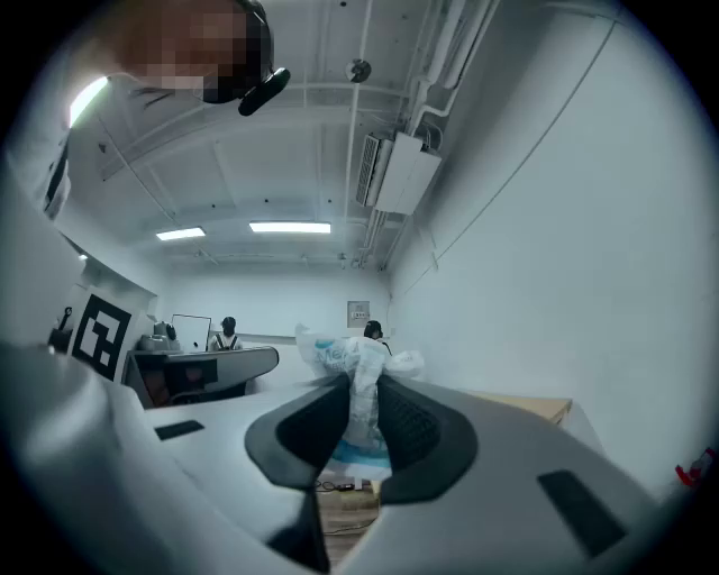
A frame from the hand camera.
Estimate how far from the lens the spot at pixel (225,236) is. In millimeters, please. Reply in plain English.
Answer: The spot at pixel (225,236) sits 2859 mm from the camera.
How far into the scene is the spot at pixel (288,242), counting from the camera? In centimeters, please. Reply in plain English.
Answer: Measured from the camera, the spot at pixel (288,242) is 326.4 cm away.
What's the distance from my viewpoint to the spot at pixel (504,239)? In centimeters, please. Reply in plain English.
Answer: The distance from the camera to the spot at pixel (504,239) is 98.7 cm.
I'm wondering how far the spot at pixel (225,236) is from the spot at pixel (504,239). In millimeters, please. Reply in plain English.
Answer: Taking depth into account, the spot at pixel (504,239) and the spot at pixel (225,236) are 4362 mm apart.
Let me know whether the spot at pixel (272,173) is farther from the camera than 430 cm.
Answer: No
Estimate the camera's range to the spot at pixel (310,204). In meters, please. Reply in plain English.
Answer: The spot at pixel (310,204) sits 2.588 m from the camera.
